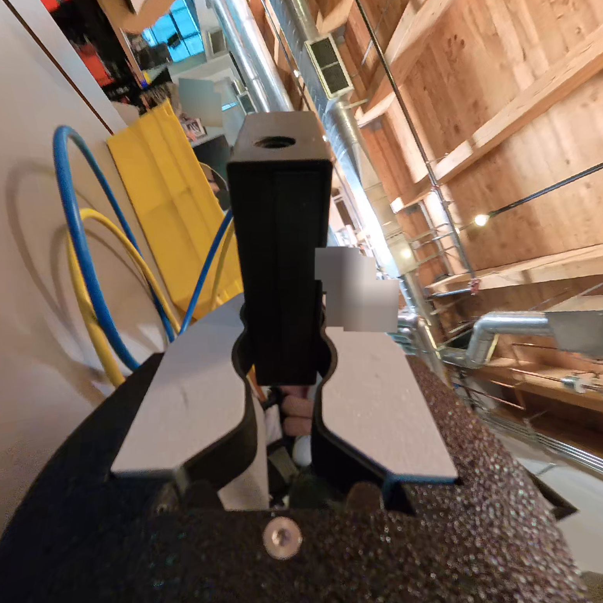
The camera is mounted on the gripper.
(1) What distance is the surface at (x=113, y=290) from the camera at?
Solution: 0.2m
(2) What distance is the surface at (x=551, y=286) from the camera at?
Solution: 3.2m
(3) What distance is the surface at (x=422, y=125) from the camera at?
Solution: 3.9m
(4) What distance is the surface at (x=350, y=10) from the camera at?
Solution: 4.2m
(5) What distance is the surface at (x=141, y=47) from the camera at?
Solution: 3.9m
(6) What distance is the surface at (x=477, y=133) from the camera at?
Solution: 2.8m
